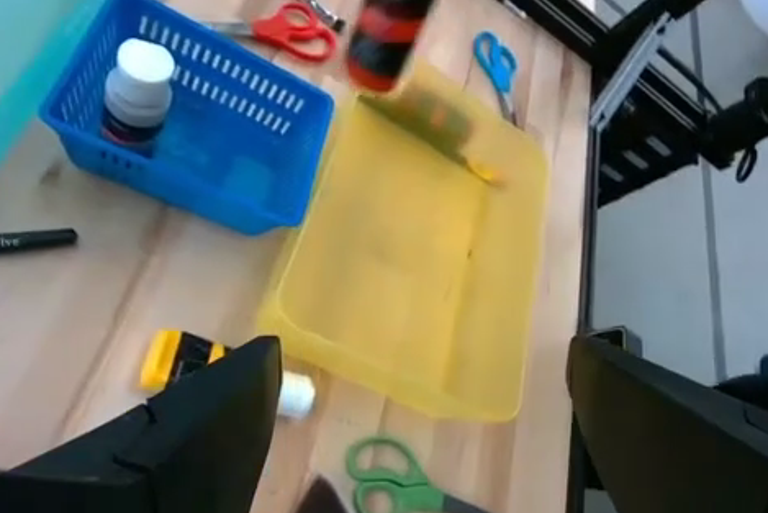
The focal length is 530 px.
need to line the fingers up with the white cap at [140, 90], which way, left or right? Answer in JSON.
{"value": "left"}
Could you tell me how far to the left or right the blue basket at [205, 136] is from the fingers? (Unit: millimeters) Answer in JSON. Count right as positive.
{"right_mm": -137}
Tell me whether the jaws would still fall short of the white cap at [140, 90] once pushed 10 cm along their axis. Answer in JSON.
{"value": true}
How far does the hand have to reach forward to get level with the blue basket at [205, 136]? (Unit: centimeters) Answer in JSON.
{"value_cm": 29.3}
